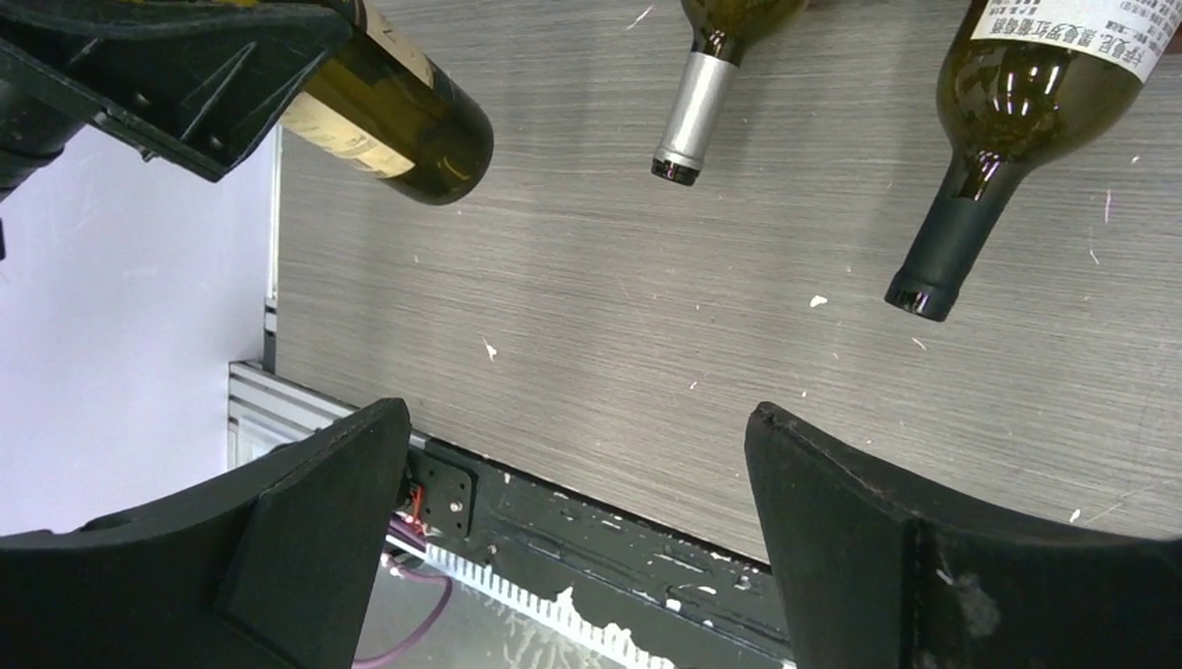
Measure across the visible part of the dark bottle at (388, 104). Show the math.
True size ≈ 6.7 cm
Opposite edges: (355, 165), (419, 51)
Apparent size = √((419 - 355)² + (165 - 51)²) = 131 px
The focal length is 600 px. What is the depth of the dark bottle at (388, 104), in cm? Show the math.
Depth = focal length · true size / apparent size = 600 · 6.7 / 131 = 30.7 cm
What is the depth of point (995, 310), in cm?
34.6
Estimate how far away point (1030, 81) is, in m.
0.241
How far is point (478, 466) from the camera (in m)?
0.560
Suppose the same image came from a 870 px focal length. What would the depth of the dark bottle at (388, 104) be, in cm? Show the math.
Depth = focal length · true size / apparent size = 870 · 6.7 / 131 = 44.5 cm
